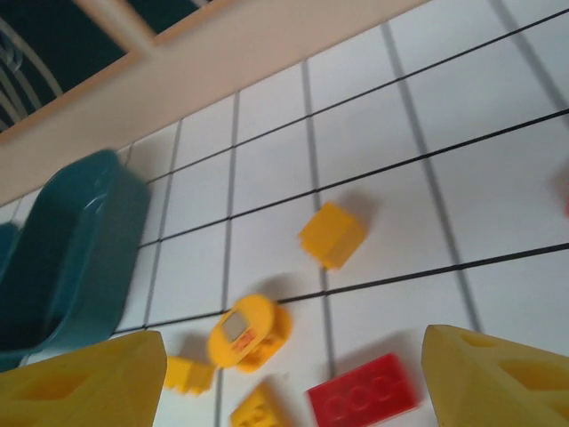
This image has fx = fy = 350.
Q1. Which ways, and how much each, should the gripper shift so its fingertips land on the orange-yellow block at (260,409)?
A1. The three-part move needed to put the fingertips on the orange-yellow block at (260,409) is 19 mm left, 154 mm down and 89 mm forward.

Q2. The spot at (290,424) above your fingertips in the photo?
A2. No.

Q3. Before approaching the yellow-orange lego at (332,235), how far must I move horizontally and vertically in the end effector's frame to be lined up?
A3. To center the yellow-orange lego at (332,235) on the tool axis, the gripper moves 34 mm right and 58 mm down.

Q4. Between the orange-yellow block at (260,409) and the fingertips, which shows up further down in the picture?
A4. In the picture, the orange-yellow block at (260,409) appears further down.

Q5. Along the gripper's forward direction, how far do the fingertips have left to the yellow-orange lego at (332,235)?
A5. To be level with the yellow-orange lego at (332,235), the gripper must still advance 164 mm.

